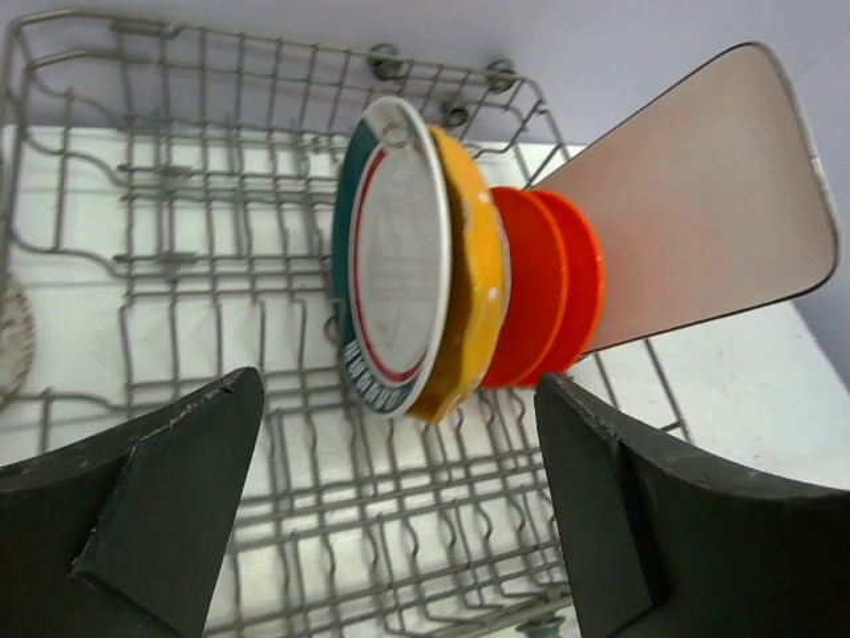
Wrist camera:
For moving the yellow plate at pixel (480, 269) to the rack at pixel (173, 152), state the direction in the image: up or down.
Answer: Up.
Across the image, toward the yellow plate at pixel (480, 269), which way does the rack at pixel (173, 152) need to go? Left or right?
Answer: Right.
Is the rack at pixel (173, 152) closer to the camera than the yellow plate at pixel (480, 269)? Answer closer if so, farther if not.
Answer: Farther.
